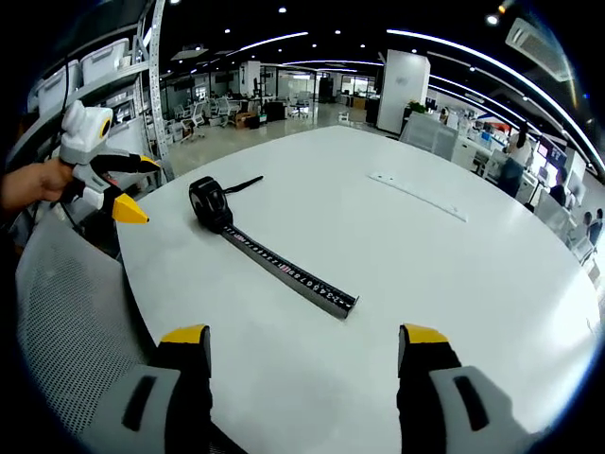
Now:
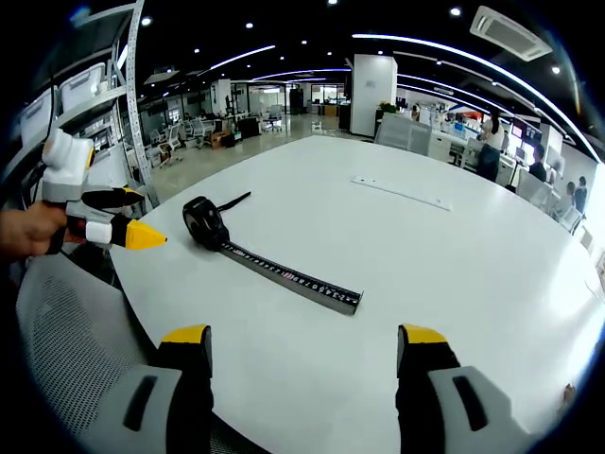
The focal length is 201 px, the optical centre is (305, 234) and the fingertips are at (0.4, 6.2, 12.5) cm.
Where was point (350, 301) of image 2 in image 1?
[343, 304]
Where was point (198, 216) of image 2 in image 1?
[203, 196]
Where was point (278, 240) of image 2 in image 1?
[282, 230]
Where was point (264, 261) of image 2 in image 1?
[263, 249]
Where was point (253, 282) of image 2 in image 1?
[251, 271]
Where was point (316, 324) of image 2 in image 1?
[311, 325]
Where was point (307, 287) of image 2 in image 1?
[302, 283]
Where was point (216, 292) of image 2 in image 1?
[211, 276]
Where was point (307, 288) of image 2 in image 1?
[302, 285]
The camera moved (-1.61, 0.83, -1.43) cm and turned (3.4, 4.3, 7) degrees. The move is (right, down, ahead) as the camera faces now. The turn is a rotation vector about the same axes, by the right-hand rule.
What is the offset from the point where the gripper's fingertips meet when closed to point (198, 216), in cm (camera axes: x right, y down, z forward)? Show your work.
In image 1: (203, 196)
Lens distortion: small
Corrected for the turn = (203, 196) rotated by (-3.4, -4.3, -7) degrees = (181, 221)
Disparity in x = 181 - 198 = -17 px
Pixels from centre = 181 - 305 = -124 px
Depth = (focal length * move right - pixels from centre * move ahead) / disparity = (201 * (-1.61) - (-124) * (-1.43)) / (-17) = (-323.61 - 177.32) / (-17) = -500.93 / (-17) = 29.5 cm
Right of the camera ~ -17.5 cm
Down from the camera ~ -3.0 cm
Offset = (right, down, depth) - fingertips = (-17.5, -3.0, 29.5) - (0.4, 6.2, 12.5) = (-17.9, -9.2, 17.0) cm
Between the fingers? no
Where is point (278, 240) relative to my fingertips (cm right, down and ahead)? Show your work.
In image 1: (282, 230)
Lens distortion: small
Corrected for the turn = (282, 230) rotated by (-3.4, -4.3, -7) degrees = (267, 246)
Disparity in x = 267 - 278 = -11 px
Pixels from centre = 267 - 305 = -38 px
Depth = (focal length * move right - pixels from centre * move ahead) / disparity = (201 * (-1.61) - (-38) * (-1.43)) / (-11) = (-323.61 - 54.34) / (-11) = -377.95 / (-11) = 34.4 cm
Right of the camera = (x - centre x) * depth / focal length = (278 - 305) * 34.4 / 201 = -4.6 cm
Down from the camera = (y - centre y) * depth / focal length = (240 - 234) * 34.4 / 201 = 1.0 cm
Offset = (right, down, depth) - fingertips = (-4.6, 1.0, 34.4) - (0.4, 6.2, 12.5) = (-5.0, -5.2, 21.9) cm
Between the fingers? no
